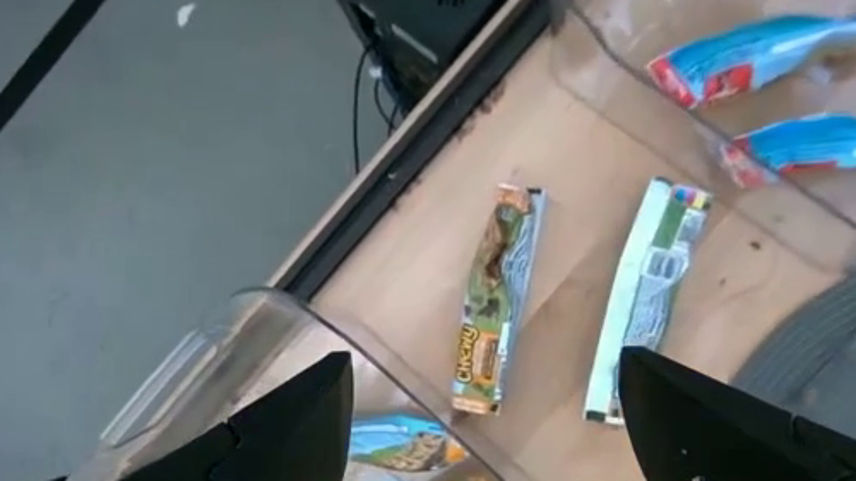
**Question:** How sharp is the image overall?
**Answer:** It is somewhat soft and blurry, so most of the small print can't be read.

**Question:** Estimate how far the spot seen at 641,298 sits to the left or right of the gripper tips.
**Answer:** Right: 4.3 inches

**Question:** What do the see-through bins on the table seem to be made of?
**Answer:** Clear plastic

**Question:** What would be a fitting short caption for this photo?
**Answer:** Wrapped snack bars between clear bins

